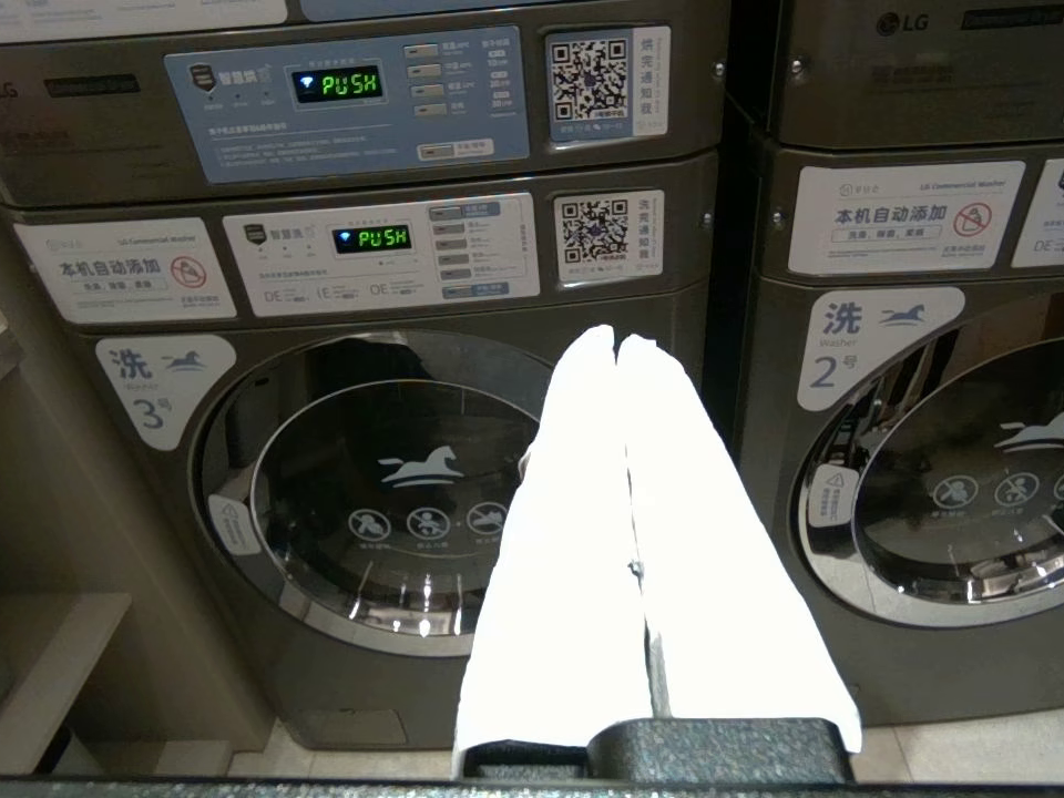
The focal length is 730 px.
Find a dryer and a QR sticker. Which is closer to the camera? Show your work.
Dryer: at (999, 408), depth ≈ 82.9 cm
QR sticker: at (585, 62), depth ≈ 59.1 cm
Compare the depths: 59.1 < 82.9
Closer to the camera: QR sticker
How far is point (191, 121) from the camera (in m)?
0.608
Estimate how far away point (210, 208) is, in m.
0.656
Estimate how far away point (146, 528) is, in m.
0.958
